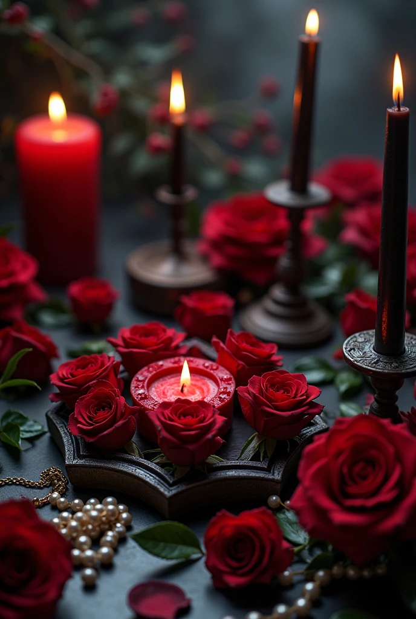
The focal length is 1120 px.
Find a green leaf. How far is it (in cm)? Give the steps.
Pixel: (169, 541)
Endpoints: (130, 535), (200, 545)
Apparent span = sqrt((200 - 130)**2 + (545 - 535)**2) = 71 px
True span ~ 4.3 cm
Distance from the camera = focal length * true span / apparent span = 1120 * 4.3 / 71 = 67.8 cm
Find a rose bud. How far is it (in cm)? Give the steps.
Pixel: (245, 548)
Endpoints: (206, 551), (289, 544)
Apparent span = sqrt((289 - 206)**2 + (551 - 544)**2) = 83 px
True span ~ 5.1 cm
Distance from the camera = focal length * true span / apparent span = 1120 * 5.1 / 83 = 68.8 cm
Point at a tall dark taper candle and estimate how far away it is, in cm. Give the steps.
Pixel: (393, 228)
Endpoints: (389, 354), (396, 54)
Apparent span = sqrt((396 - 389)**2 + (354 - 54)**2) = 300 px
True span ~ 18.8 cm
Distance from the camera = focal length * true span / apparent span = 1120 * 18.8 / 300 = 70.2 cm
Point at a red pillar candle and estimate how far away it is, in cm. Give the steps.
Pixel: (60, 191)
Endpoints: (54, 93), (66, 283)
Apparent span = sqrt((66 - 54)**2 + (283 - 93)**2) = 190 px
True span ~ 17.0 cm
Distance from the camera = focal length * true span / apparent span = 1120 * 17.0 / 190 = 100.2 cm
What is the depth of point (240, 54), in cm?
117.6
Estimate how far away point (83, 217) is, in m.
1.010
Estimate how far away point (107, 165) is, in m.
1.209
